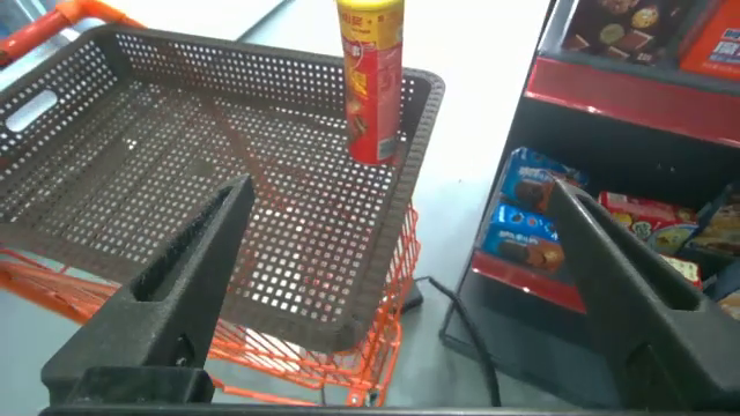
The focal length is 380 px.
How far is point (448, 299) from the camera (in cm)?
115.7
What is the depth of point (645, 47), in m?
0.38
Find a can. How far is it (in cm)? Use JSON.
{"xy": [371, 17], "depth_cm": 33.4}
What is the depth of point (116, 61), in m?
0.58
